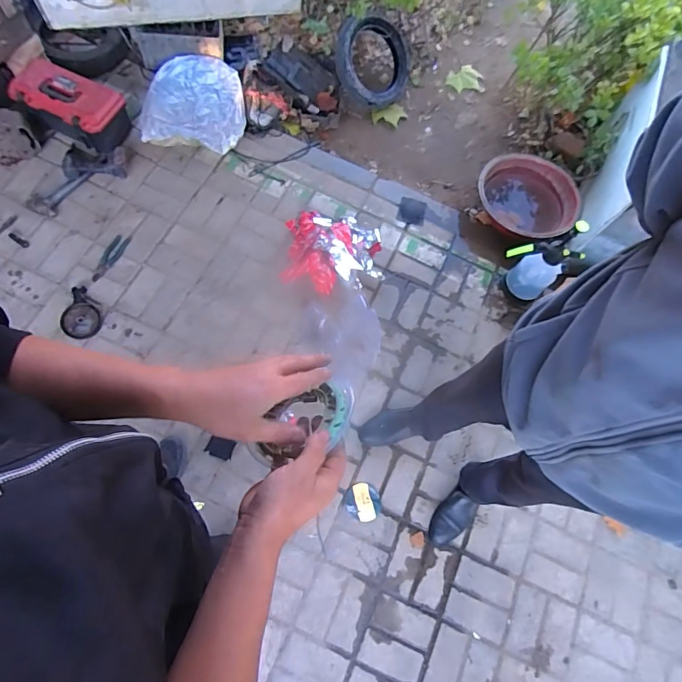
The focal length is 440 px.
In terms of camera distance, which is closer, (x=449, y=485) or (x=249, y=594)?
(x=249, y=594)

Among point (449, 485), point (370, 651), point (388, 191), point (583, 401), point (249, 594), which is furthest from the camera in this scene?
point (388, 191)

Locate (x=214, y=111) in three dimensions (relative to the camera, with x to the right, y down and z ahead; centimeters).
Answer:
(-47.3, -86.3, 165.1)

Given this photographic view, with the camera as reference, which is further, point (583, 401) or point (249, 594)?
point (583, 401)

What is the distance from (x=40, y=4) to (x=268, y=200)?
0.891 metres

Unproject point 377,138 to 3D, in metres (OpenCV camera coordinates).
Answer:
(0.155, -0.862, 1.878)

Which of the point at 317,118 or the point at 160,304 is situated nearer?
the point at 160,304

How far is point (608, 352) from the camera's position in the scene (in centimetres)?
45.7

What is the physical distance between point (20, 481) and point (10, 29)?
196.1 centimetres

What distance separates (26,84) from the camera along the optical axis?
5.010 ft

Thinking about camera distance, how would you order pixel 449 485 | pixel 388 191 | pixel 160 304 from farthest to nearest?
pixel 388 191 > pixel 160 304 > pixel 449 485

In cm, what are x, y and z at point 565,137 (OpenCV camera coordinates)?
(96.5, -87.3, 189.0)

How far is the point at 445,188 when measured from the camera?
180.2cm

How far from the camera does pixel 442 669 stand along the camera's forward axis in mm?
1228

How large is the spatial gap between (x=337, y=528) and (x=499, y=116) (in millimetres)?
1809

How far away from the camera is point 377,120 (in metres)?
1.906

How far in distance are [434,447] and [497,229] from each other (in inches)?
34.66

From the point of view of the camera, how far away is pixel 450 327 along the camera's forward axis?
1.606m

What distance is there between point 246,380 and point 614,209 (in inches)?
55.98

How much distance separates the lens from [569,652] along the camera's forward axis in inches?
49.82

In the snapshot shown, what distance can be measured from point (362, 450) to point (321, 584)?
40.0cm

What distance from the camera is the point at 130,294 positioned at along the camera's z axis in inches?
59.87

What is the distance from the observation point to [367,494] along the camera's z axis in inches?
53.80
